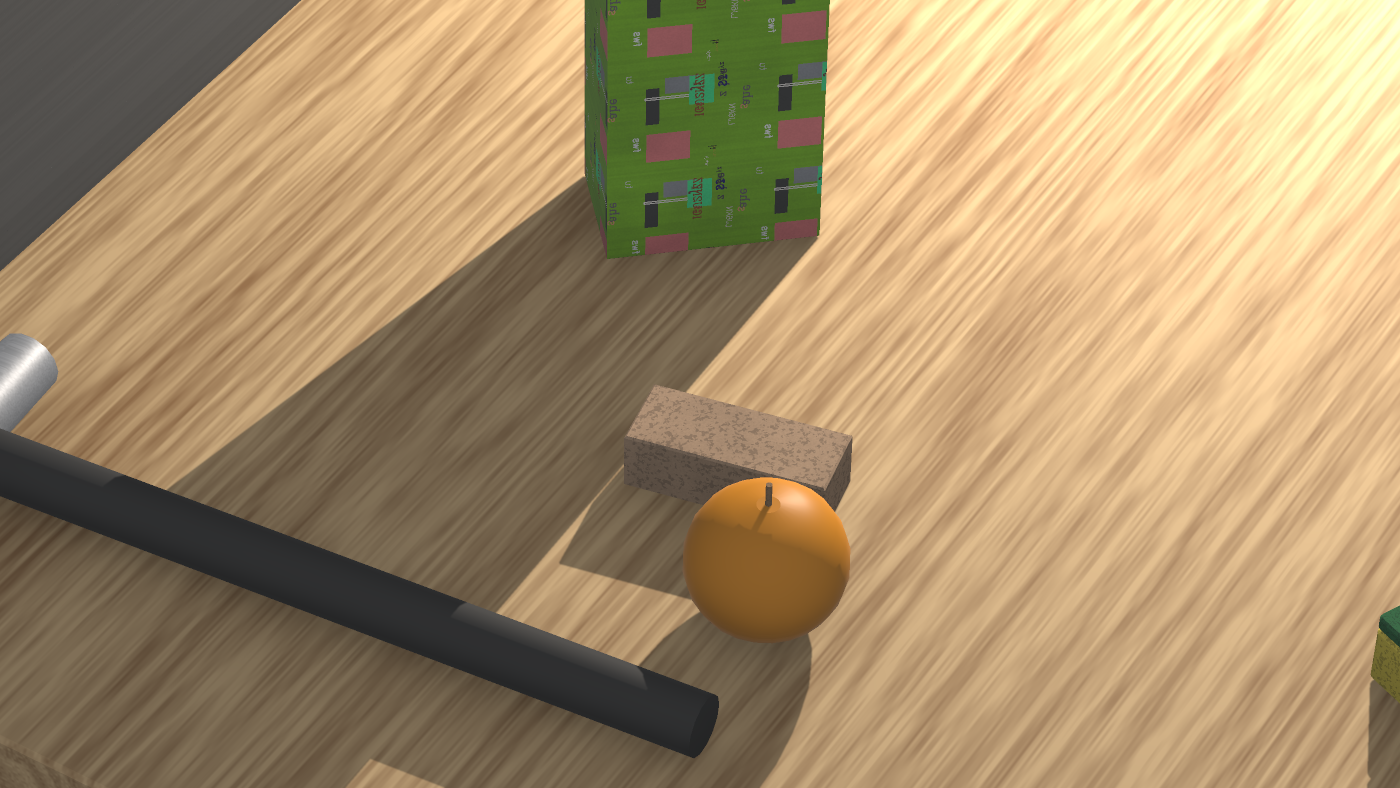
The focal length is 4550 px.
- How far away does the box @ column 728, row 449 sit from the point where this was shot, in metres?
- Approx. 1.76 m.
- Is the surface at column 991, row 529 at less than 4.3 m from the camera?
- Yes.
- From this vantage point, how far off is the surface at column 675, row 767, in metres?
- Approx. 1.67 m.
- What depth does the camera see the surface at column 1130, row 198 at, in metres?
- Approx. 1.91 m.
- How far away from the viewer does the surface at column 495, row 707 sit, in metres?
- Approx. 1.69 m.
